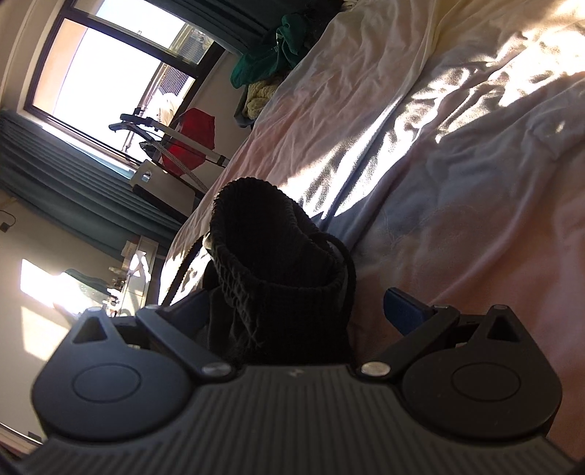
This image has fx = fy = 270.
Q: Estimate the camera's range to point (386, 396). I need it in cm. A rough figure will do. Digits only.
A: 5
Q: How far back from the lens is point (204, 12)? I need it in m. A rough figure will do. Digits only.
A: 1.16
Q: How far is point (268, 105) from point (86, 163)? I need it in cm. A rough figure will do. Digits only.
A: 171
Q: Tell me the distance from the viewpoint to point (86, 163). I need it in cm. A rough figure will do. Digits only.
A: 150
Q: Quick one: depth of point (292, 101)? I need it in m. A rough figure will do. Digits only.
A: 0.56
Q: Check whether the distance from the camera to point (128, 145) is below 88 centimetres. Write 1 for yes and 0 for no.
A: 0
